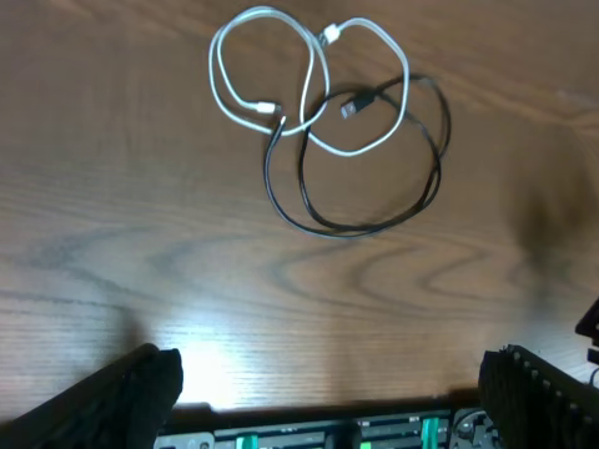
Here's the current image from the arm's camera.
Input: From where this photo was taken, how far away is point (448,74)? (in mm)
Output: ~465 millimeters
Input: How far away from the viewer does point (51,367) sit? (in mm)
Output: ~398 millimeters
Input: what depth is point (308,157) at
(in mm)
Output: ~435 millimeters
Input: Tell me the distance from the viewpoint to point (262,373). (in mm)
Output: ~454 millimeters
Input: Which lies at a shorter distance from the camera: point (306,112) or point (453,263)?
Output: Point (306,112)
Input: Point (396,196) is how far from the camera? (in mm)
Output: ~469 millimeters
